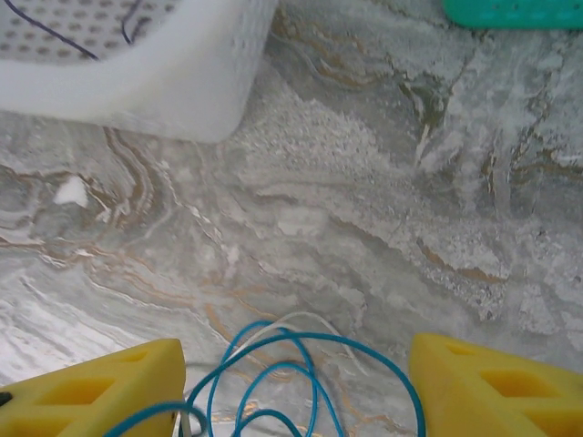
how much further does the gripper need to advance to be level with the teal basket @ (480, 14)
about 119 mm
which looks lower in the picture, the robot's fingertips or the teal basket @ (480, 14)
the robot's fingertips
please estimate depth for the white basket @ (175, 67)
about 78 mm
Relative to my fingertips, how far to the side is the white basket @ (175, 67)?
left 27 mm
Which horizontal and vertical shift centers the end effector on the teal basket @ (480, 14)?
right 87 mm, up 88 mm
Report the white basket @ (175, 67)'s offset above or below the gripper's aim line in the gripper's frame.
up 69 mm
